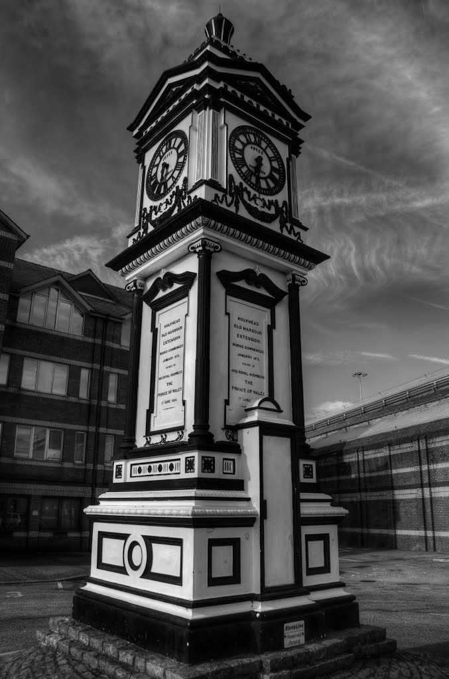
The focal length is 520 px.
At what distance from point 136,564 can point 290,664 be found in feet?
7.65

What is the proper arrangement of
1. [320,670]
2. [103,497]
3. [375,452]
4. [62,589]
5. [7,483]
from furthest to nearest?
[375,452] > [7,483] > [62,589] > [103,497] > [320,670]

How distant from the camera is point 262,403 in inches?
287

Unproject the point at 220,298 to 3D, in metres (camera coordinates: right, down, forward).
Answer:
(-0.06, -0.61, 7.74)

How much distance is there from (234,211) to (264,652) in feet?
19.8

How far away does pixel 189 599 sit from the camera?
19.3 feet

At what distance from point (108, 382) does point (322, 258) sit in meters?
23.4

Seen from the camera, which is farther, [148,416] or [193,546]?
[148,416]

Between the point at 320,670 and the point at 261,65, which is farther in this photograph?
the point at 261,65

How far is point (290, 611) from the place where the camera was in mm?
6363

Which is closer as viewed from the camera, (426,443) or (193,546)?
(193,546)

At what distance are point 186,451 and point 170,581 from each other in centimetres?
156

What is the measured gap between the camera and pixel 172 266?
849cm

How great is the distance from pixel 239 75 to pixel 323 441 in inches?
1298

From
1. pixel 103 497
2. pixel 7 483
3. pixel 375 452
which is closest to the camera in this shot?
pixel 103 497

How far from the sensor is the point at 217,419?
7.18m

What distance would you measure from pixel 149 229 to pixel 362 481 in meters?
26.7

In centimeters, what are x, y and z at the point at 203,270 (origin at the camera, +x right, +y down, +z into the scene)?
(-31, -101, 756)

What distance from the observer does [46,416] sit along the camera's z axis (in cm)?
2772

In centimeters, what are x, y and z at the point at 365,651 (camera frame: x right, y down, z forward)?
(178, 394, 652)

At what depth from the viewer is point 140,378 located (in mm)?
8656

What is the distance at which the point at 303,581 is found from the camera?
7.00 m

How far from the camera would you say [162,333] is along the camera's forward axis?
836cm
